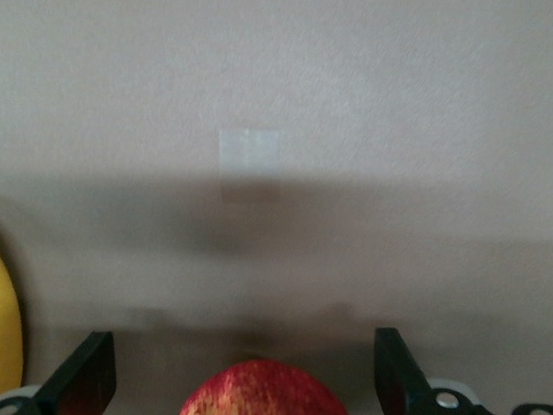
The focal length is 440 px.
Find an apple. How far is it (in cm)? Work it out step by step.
Position in the image: (260, 400)
Opposite edges: (187, 400), (339, 400)
Apparent size = 339 − 187 = 152 px
True size ≈ 5.4 cm
Distance from the camera = focal length × true size ÷ apparent size = 440 × 5.4 ÷ 152 = 15.6 cm
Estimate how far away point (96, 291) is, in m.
0.178
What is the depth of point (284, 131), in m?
0.175
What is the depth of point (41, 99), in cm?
17.4
